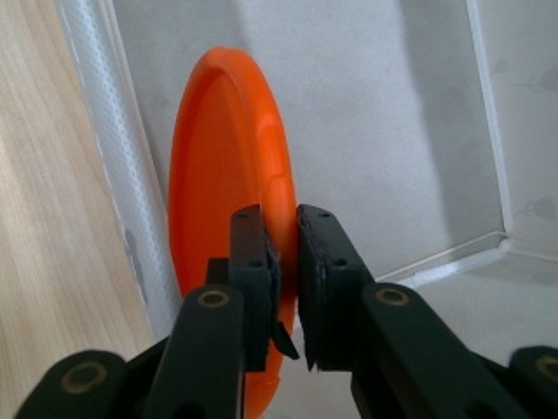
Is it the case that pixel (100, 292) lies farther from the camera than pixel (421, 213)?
no
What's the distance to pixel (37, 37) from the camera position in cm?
23 cm
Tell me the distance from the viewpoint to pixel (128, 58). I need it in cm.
25 cm
